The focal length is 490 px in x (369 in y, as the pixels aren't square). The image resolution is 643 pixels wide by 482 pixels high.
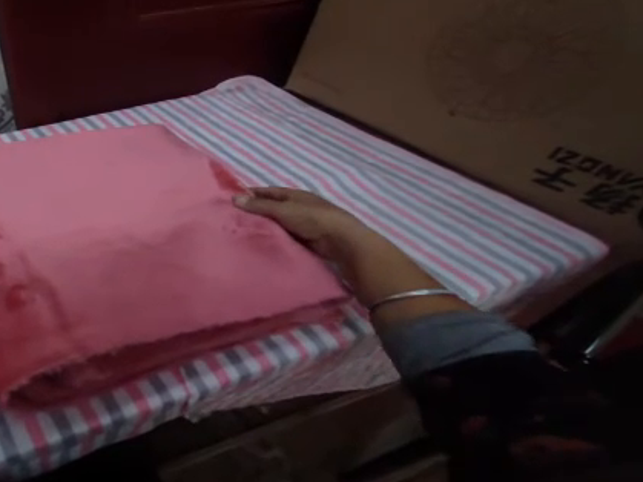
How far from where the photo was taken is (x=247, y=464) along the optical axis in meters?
1.04

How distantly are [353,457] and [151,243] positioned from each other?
94.8 centimetres

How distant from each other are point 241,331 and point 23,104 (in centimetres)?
54.2

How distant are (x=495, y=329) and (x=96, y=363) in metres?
0.25

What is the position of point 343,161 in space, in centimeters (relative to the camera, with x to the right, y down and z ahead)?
(2.6, -14.0, 73.3)

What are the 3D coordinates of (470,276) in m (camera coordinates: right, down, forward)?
(0.130, 0.044, 0.603)

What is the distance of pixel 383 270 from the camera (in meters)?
0.43

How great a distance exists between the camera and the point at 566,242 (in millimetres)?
687

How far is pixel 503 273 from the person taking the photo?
0.62 meters

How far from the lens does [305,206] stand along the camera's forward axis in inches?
19.25

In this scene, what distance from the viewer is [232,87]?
0.88 m

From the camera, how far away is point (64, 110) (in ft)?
2.19

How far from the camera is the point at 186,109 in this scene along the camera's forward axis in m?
0.76

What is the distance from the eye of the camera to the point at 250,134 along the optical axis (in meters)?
0.74

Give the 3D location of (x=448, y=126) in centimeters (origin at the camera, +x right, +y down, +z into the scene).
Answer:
(14.3, -19.0, 74.9)
